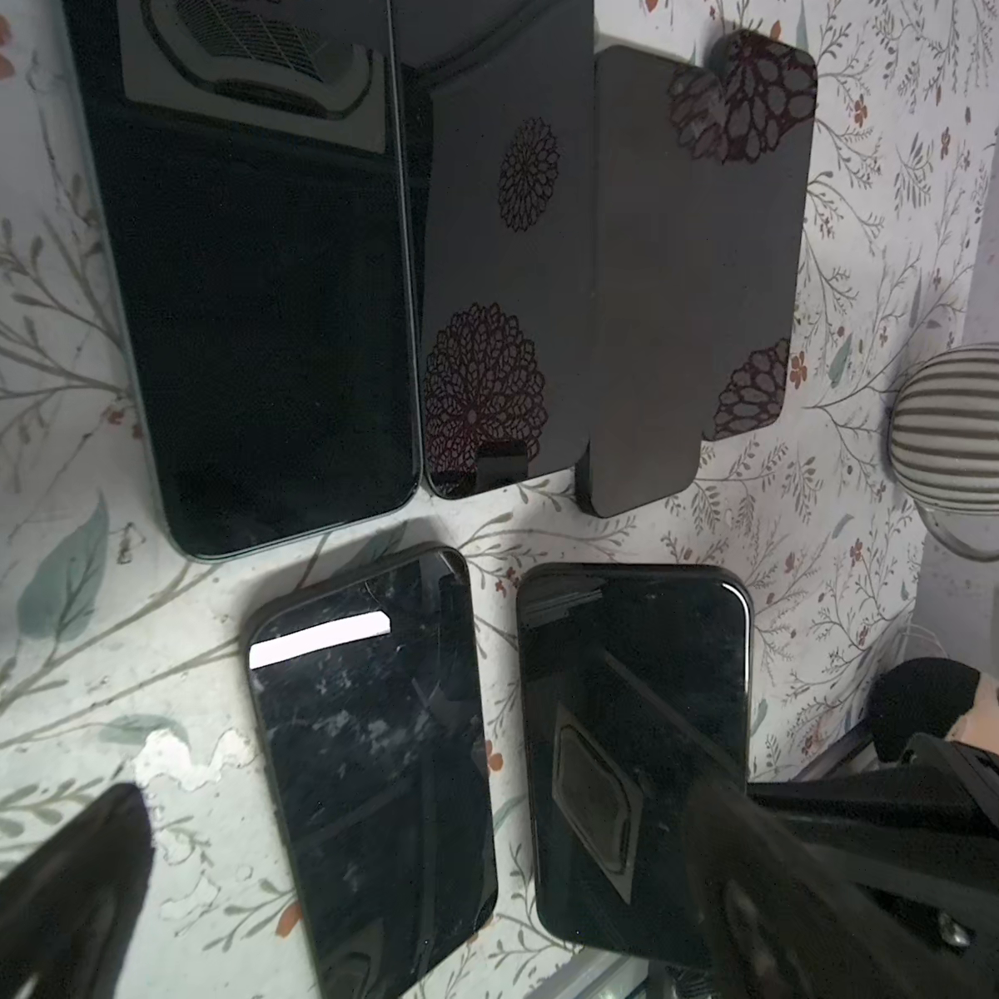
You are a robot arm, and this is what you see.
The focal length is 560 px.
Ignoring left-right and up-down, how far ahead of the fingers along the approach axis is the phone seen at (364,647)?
about 2.6 inches
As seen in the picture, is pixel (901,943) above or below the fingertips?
below
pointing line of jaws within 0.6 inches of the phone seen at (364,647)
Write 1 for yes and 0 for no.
0
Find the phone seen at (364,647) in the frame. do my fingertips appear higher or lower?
lower
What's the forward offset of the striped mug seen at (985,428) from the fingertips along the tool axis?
about 9.5 inches
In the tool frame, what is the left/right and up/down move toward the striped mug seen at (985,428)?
right 13.0 inches; down 1.0 inches
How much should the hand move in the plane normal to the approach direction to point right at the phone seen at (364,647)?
left 0.6 inches; down 0.9 inches
